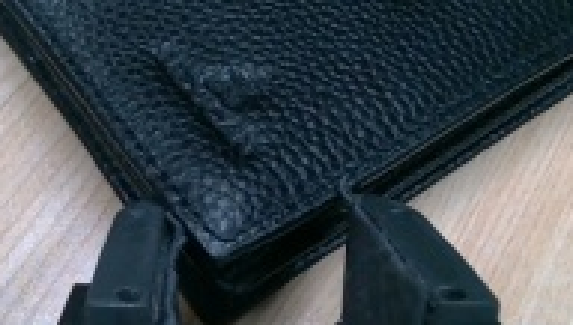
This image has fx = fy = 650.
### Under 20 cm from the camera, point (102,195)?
Yes.

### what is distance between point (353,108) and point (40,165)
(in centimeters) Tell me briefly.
About 6.3 cm, straight-line.

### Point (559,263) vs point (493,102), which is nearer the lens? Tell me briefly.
Looks like point (493,102).

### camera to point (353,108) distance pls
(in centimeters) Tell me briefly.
About 10.0 cm.

